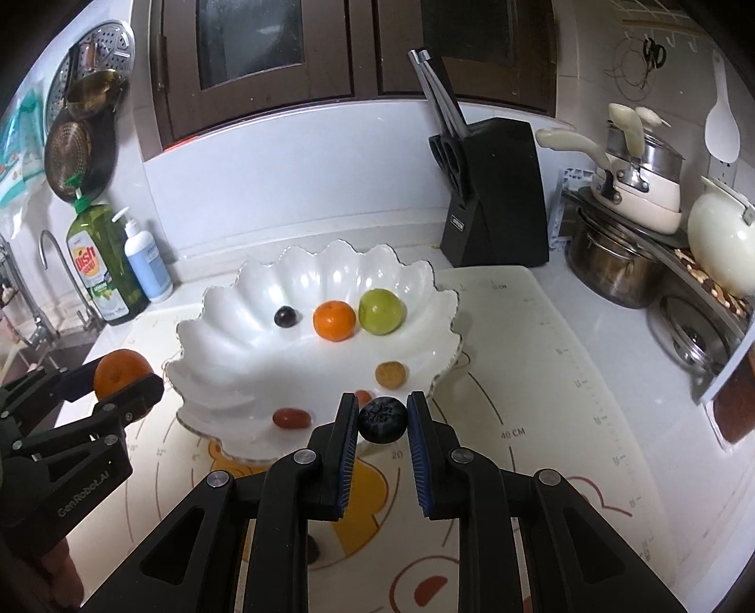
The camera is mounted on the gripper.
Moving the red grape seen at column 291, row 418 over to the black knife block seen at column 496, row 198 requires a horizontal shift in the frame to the right.
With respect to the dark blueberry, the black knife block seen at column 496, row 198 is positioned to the right in the frame.
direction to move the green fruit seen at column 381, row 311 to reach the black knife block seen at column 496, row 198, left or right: right
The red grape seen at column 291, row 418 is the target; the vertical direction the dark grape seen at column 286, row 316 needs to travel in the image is down.
